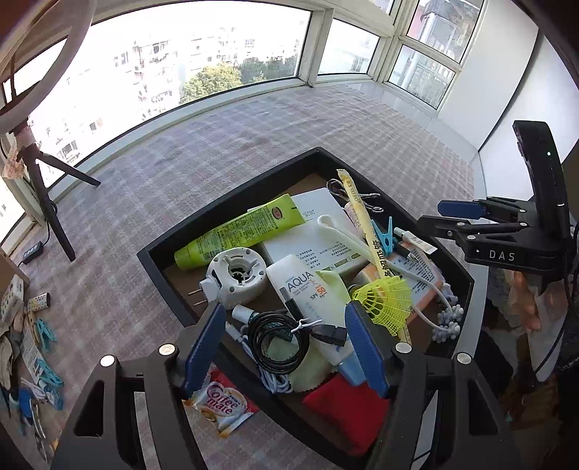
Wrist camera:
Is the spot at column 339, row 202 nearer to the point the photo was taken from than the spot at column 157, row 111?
yes
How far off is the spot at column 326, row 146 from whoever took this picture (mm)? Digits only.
444
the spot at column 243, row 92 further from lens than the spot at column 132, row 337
yes
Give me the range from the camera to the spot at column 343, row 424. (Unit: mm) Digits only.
157
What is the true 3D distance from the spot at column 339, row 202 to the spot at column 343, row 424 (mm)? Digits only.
290
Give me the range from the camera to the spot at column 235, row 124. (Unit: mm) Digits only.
441
